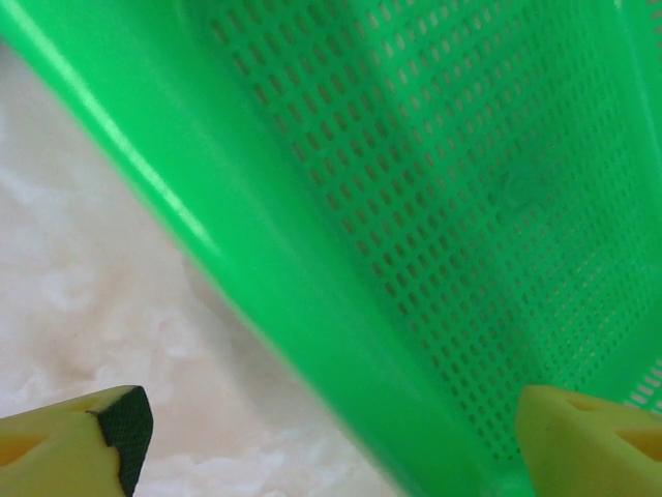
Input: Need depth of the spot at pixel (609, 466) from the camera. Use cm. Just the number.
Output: 6
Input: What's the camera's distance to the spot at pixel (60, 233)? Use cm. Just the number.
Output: 13
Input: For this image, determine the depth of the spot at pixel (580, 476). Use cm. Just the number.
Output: 7
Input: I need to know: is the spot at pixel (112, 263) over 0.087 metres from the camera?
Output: Yes.
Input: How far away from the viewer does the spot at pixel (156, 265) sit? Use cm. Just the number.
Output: 14
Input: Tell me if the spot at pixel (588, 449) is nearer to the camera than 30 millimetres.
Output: No.
